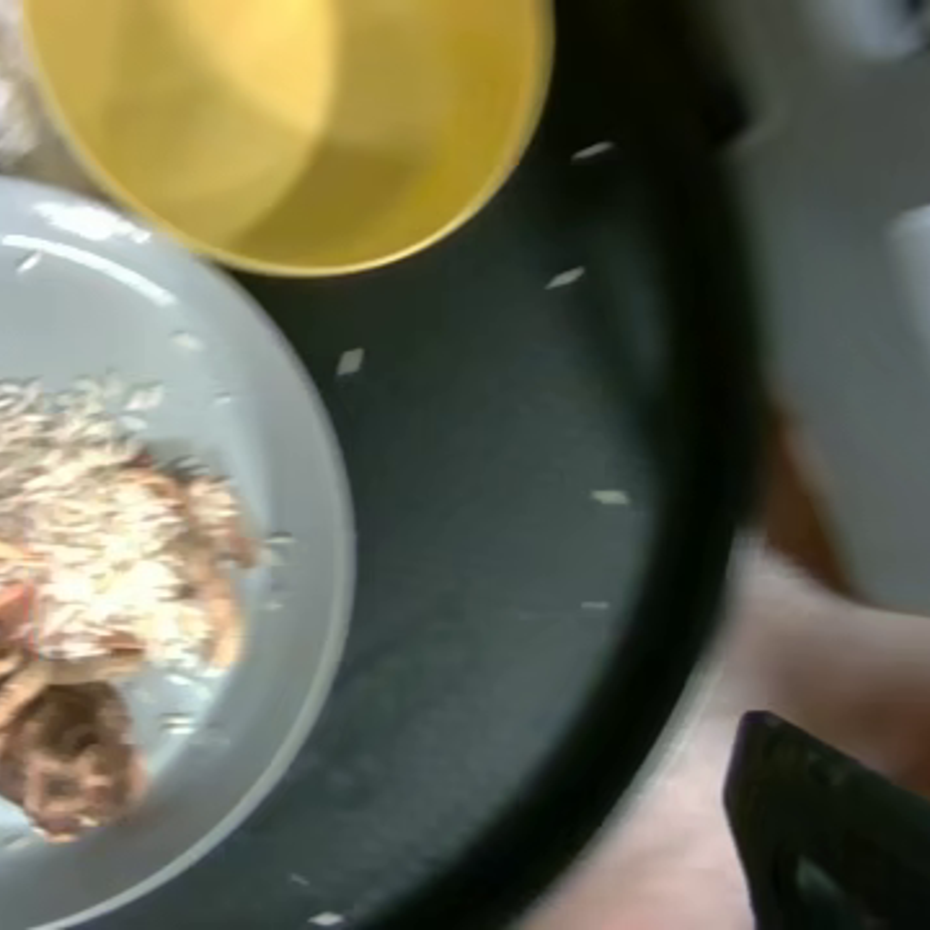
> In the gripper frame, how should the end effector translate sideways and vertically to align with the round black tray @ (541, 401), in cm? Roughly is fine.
right: 6 centimetres; down: 2 centimetres
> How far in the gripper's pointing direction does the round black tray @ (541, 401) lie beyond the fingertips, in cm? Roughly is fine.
approx. 17 centimetres
